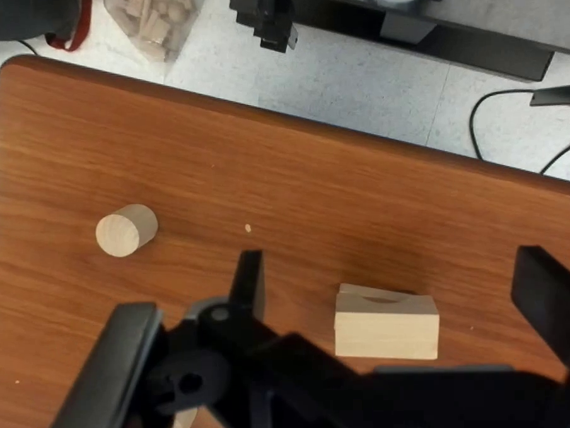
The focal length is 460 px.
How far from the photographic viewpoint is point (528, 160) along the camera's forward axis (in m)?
1.028

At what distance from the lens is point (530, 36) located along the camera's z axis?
0.291 metres

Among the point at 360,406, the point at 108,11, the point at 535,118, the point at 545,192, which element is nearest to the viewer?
the point at 360,406

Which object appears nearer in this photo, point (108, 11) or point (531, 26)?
point (531, 26)

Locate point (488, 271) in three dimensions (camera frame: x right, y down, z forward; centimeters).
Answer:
(13.5, 3.8, 29.9)

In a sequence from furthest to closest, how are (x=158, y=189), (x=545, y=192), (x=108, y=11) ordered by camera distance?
(x=108, y=11), (x=158, y=189), (x=545, y=192)

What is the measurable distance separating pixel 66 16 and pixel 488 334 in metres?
1.183

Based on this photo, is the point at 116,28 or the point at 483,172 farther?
the point at 116,28

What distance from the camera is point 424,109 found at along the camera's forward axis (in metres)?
1.059

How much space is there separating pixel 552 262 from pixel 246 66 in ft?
3.507

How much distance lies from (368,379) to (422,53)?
3.295ft

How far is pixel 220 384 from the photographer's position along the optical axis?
116mm

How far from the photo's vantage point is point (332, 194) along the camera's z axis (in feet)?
1.004

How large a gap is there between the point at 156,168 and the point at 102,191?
0.145 ft

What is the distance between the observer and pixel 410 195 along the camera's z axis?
0.297 meters

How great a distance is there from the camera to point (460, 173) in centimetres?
28.9

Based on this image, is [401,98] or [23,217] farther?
[401,98]

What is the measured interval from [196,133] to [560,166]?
0.982m

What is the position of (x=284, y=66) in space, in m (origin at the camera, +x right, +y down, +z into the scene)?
(0.000, -0.351, 1.107)

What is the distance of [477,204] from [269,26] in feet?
0.657

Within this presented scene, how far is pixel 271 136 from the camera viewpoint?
30.5cm

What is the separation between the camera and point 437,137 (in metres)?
1.065

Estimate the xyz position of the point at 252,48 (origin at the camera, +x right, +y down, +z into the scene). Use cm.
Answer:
(-7.6, -39.4, 111.3)
